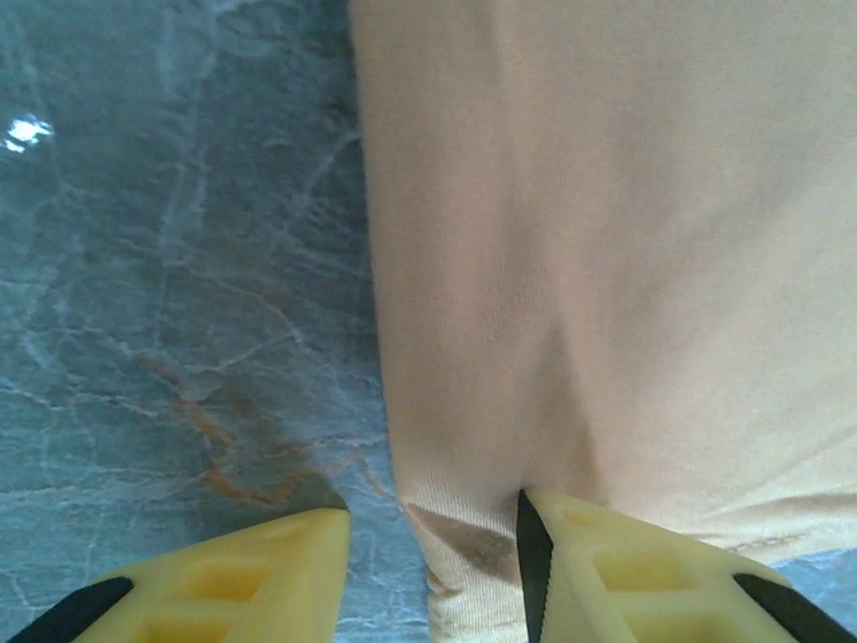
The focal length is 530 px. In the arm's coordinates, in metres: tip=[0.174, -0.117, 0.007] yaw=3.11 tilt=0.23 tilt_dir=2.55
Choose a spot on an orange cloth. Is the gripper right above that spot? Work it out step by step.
Orange cloth: pixel (613, 184)
Where the gripper would land: (428, 517)
Offset right in the image ~ 0.025 m
Offset up in the image ~ 0.058 m
Image right, in the arm's axes = (cos(yaw), sin(yaw)) = (cos(3.11), sin(3.11)) = (-1.000, 0.032)
Image up, in the arm's axes = (-sin(yaw), cos(yaw)) = (-0.032, -1.000)
Move = offset right * image right + offset up * image up = 0.025 * (-1.000, 0.032) + 0.058 * (-0.032, -1.000) = (-0.027, -0.057) m
Target = tip + move = (0.174, -0.117) + (-0.027, -0.057) = (0.147, -0.174) m
Length of the move = sqrt((-0.027)**2 + (-0.057)**2) = 0.063 m
Lined up (within 0.02 m)? 0.063 >= 0.02, so no
